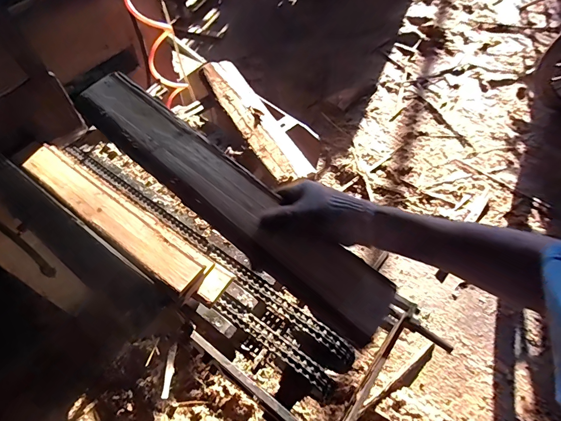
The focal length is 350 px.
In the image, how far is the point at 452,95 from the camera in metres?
2.276

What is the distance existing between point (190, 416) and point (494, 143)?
2.011 metres

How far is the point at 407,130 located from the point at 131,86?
6.188 ft

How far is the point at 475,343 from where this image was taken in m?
1.408

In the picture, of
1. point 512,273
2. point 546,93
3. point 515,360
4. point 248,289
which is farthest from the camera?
point 546,93

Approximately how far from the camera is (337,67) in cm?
229.7

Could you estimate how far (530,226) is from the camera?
1709mm

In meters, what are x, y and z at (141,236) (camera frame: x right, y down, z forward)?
(-0.238, 0.043, 0.570)

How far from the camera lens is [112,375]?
49.14 inches

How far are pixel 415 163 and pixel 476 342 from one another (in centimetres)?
91.9

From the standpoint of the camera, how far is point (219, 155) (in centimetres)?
47.6

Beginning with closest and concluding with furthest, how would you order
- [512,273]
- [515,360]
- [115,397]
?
[512,273]
[115,397]
[515,360]

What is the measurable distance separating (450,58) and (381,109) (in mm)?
690

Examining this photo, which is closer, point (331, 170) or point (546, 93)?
point (331, 170)

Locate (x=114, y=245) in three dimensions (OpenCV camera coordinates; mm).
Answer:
(-279, 59, 557)

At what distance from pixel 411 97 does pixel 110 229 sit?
210.7 cm

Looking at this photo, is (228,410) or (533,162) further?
(533,162)

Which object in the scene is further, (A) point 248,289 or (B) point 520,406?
(B) point 520,406

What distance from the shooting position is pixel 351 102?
2.239 metres

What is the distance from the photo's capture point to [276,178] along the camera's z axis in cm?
73.7

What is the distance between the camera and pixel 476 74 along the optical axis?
2.373 meters

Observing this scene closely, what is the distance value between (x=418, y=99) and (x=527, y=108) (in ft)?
1.965

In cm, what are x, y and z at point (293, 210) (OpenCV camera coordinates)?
(1.4, 0.0, 44.3)
